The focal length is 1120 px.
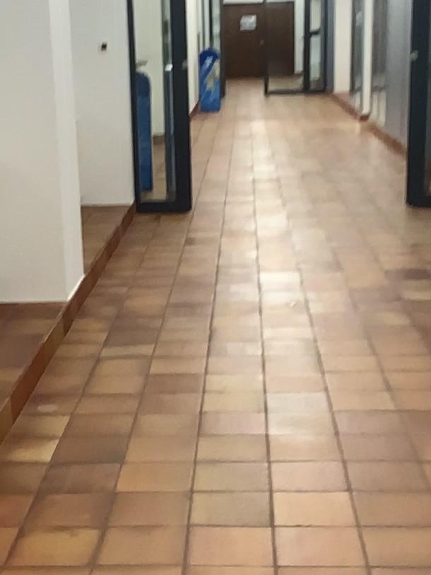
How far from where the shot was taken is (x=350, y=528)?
321 cm

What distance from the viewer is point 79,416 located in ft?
13.5

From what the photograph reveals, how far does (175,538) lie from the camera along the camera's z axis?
3.17m

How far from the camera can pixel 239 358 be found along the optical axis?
15.7 feet
